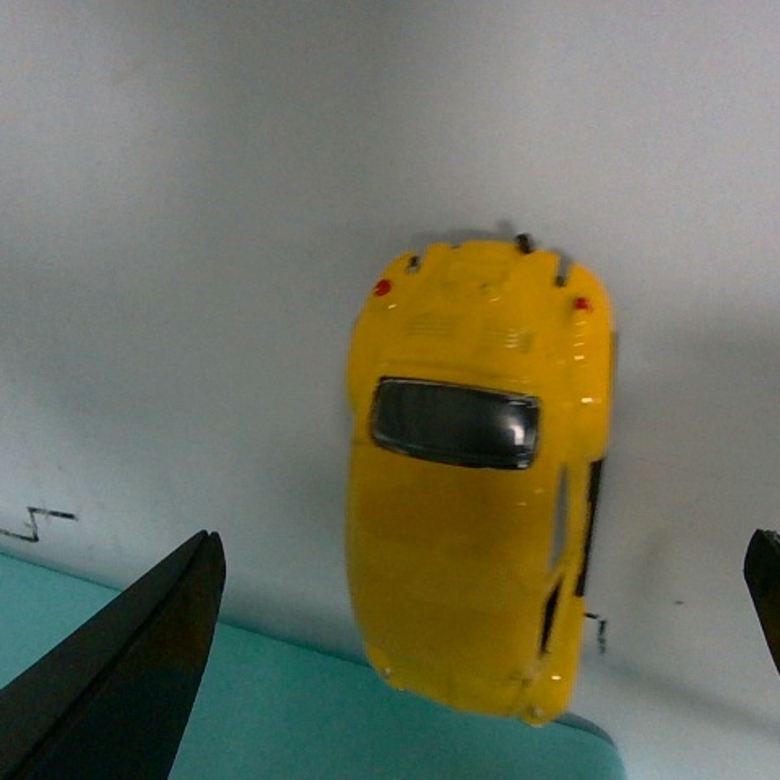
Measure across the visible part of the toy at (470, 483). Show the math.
True size ≈ 8.5 cm
Opposite edges: (450, 706), (492, 242)
Size in pixels = sqrt((492 - 450)^2 + (706 - 242)^2) = 466 px
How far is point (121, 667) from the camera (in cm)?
7.1
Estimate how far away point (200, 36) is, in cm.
11.9
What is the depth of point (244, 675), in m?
0.176
